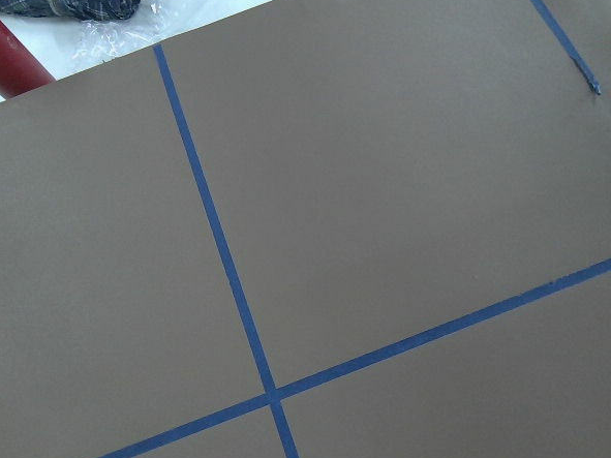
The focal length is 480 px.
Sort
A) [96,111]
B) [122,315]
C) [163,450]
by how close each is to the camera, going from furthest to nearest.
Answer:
[96,111] → [122,315] → [163,450]

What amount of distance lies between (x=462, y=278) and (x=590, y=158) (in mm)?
172

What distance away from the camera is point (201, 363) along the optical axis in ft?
1.39

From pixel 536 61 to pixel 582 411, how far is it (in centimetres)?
33.7

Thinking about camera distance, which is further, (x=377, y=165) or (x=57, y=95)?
(x=57, y=95)

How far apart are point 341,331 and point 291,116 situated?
0.22 metres

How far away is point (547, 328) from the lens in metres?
0.41

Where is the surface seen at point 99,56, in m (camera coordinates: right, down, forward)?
(-0.277, -0.233, 0.645)

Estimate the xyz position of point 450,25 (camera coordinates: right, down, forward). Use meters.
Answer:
(0.154, -0.217, 0.517)

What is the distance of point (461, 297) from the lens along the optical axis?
42.7 cm

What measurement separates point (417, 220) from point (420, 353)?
4.75 inches

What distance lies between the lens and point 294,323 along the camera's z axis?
1.413 feet

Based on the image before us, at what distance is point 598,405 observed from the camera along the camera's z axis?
0.39 meters

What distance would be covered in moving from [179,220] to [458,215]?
0.27 metres

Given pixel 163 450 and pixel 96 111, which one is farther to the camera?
pixel 96 111

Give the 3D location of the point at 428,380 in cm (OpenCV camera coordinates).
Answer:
(10.4, 12.9, 40.8)

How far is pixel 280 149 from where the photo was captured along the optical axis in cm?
48.6

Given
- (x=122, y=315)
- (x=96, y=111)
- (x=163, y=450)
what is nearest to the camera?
(x=163, y=450)

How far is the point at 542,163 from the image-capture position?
46.1cm

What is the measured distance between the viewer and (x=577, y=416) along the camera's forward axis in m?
0.39

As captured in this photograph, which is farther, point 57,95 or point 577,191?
point 57,95

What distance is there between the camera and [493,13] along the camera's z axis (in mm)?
518

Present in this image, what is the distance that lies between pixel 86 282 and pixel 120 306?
0.142ft
